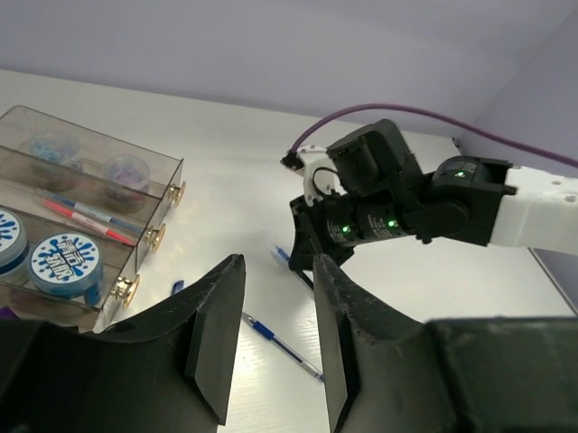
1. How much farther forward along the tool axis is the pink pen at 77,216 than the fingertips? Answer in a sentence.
Ignoring sideways offset, the pink pen at 77,216 is ahead of the fingertips along the tool axis by 207 mm.
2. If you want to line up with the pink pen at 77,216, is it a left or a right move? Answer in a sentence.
For alignment with the pink pen at 77,216, the direction of travel is left.
